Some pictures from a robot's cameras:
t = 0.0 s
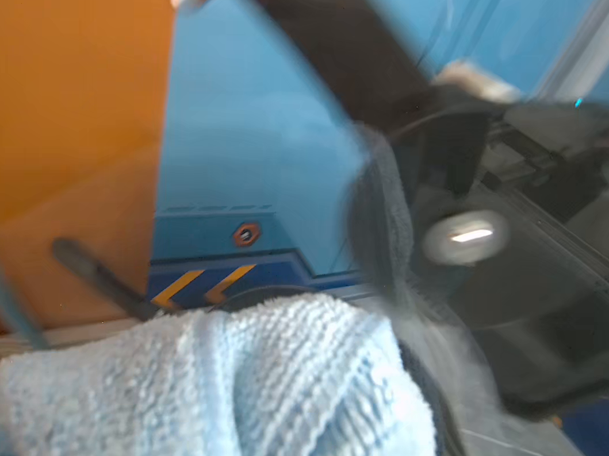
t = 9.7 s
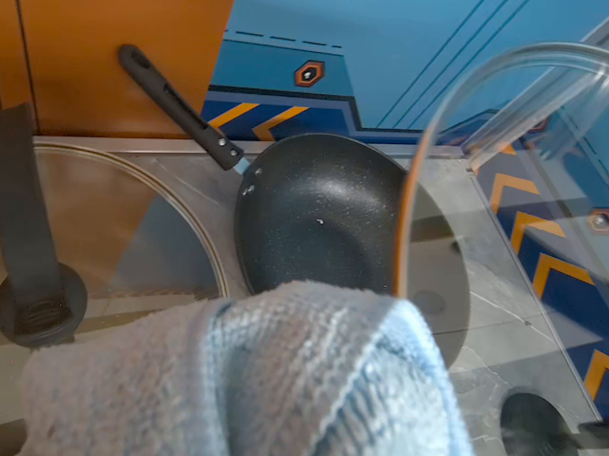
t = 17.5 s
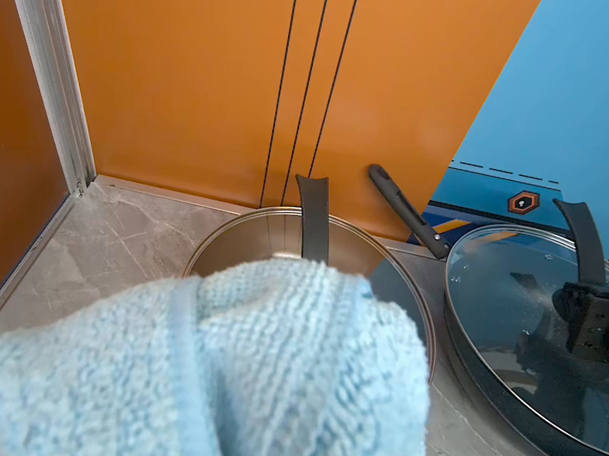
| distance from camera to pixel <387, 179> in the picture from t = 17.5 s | 62.9 cm. |
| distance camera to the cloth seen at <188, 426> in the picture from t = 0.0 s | 6.6 cm. |
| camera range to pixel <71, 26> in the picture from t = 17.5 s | 51.6 cm. |
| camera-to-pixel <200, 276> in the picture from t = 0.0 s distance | 55.3 cm. |
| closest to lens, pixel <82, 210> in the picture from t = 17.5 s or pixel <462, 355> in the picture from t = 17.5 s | Pixel <462, 355> in the picture from t = 17.5 s. |
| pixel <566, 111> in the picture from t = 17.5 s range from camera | 57.1 cm. |
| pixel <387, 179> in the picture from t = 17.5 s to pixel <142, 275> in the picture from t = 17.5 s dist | 40.2 cm. |
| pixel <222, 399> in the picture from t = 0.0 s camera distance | 7.1 cm. |
